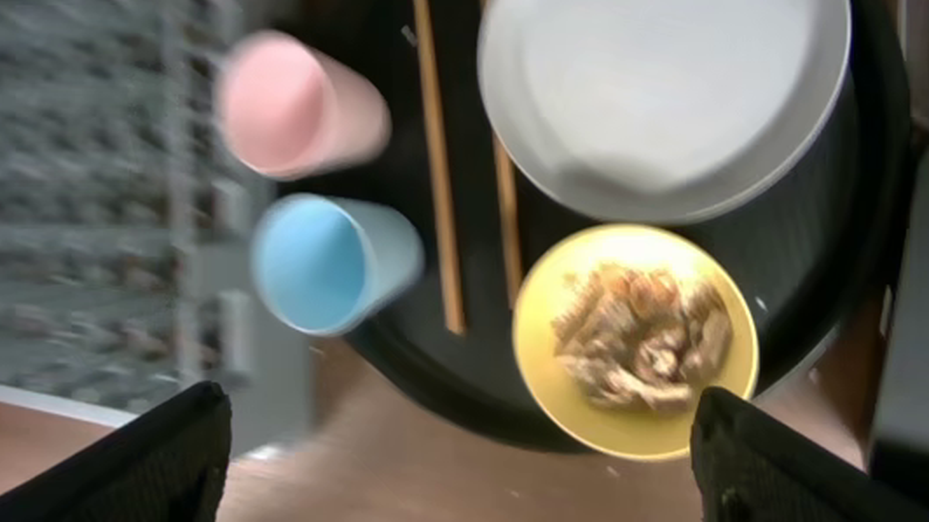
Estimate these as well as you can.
Judged from the camera's view, is the sentence 'the pink cup is not on the gripper's left' false or true? False.
Stitching this image onto the right end of a panorama, would the pink cup sit nearer the stitch line than the far edge? Yes.
